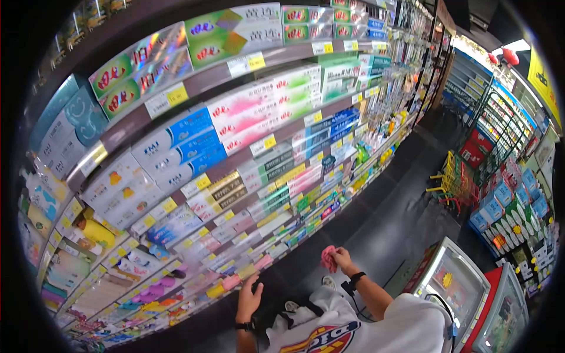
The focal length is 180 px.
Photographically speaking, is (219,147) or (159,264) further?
(159,264)

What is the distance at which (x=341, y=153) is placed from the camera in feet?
3.430

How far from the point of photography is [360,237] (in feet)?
6.092

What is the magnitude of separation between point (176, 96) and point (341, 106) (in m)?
0.611

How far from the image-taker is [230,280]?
3.988 ft

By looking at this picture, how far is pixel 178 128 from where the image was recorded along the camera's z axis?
0.324 meters

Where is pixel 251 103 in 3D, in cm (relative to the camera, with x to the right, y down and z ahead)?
(-10.0, -19.2, 41.4)

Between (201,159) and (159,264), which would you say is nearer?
(201,159)

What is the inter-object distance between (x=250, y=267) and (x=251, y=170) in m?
0.983

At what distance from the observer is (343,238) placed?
1.767 m

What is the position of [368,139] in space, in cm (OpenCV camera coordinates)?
(67.8, -36.3, 145.9)

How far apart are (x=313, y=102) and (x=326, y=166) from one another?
0.499 meters

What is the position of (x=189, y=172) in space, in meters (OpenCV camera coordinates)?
(-0.261, -0.021, 0.410)

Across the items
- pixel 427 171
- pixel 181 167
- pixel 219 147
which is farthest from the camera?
pixel 427 171

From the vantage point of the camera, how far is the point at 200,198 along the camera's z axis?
1.806 feet

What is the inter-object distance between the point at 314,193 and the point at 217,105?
0.898 m

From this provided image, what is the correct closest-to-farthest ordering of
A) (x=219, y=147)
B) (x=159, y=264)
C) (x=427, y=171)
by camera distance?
(x=219, y=147)
(x=159, y=264)
(x=427, y=171)

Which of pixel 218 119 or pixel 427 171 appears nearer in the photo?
pixel 218 119

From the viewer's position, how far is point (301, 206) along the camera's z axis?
1.143 meters

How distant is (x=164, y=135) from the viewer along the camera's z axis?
0.308 m

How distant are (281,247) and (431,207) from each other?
1966 mm

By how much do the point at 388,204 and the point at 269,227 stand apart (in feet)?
5.621

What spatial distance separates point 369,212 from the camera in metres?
1.988
